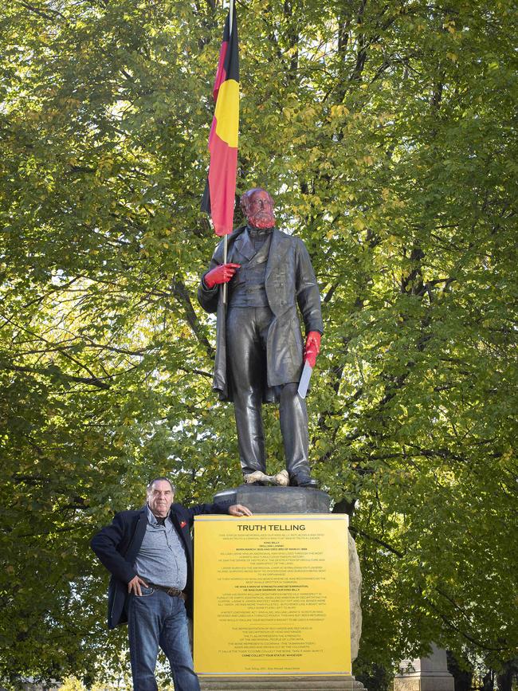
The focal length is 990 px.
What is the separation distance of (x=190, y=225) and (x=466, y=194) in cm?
363

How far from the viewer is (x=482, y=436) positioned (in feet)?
40.2

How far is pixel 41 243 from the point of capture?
13.3 meters

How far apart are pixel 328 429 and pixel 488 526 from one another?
9.15 feet

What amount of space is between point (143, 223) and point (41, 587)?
5.05 meters

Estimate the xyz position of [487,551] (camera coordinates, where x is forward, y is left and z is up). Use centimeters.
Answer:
(1445, -335, -302)

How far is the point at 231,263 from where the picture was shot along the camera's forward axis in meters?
6.36

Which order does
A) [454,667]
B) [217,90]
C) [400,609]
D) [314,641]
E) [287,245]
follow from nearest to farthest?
[314,641] → [287,245] → [217,90] → [400,609] → [454,667]

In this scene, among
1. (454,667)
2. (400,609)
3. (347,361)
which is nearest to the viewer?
(347,361)

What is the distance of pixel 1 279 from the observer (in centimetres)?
1341

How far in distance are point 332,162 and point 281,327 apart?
7348 mm

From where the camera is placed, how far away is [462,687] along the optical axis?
70.5ft

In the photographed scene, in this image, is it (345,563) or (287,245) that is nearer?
(345,563)

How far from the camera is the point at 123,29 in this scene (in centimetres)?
1355

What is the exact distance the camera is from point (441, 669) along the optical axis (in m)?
18.7

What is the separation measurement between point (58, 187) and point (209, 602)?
872 centimetres

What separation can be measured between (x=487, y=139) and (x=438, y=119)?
1651 mm

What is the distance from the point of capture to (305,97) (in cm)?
1331

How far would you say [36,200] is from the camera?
12.9 metres

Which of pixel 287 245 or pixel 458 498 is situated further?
pixel 458 498

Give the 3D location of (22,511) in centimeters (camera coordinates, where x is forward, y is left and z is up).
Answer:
(1288, 309, -217)

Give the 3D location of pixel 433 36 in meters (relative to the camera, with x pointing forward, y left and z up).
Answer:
(13.02, -2.31, 4.09)

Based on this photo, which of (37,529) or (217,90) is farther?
(37,529)
